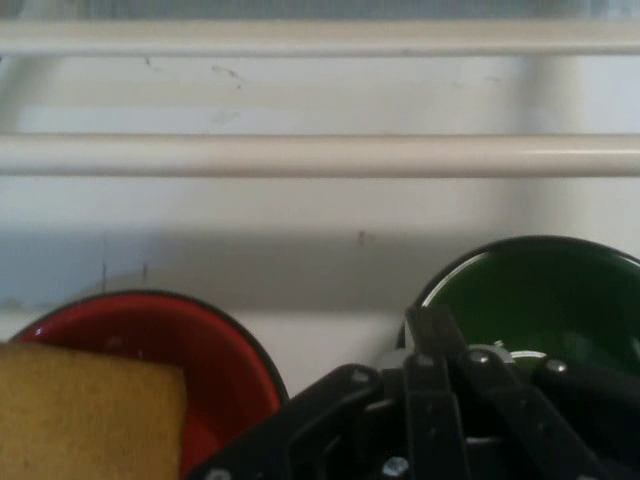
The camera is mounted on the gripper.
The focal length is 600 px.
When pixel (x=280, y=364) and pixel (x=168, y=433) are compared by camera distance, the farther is pixel (x=280, y=364).
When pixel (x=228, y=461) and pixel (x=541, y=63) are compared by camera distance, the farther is pixel (x=541, y=63).
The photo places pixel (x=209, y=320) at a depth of 12.2 inches.
